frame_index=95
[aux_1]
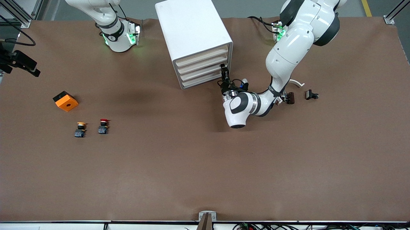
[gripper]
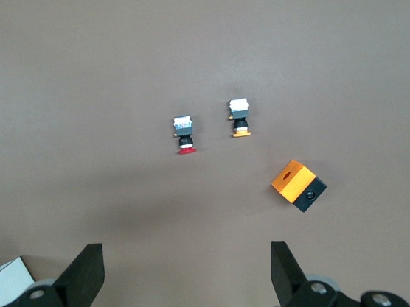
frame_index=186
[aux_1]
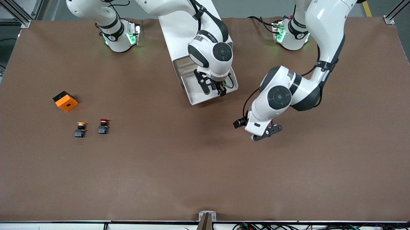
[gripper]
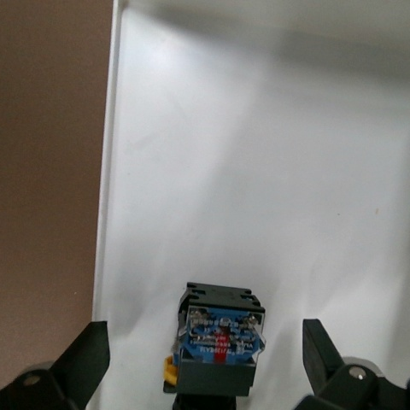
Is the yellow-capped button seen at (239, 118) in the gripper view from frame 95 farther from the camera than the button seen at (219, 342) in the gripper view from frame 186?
yes
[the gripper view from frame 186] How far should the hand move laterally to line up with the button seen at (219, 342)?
right: 7 mm
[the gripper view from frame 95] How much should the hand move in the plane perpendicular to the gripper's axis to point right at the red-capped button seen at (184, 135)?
left: 29 mm and up: 26 mm
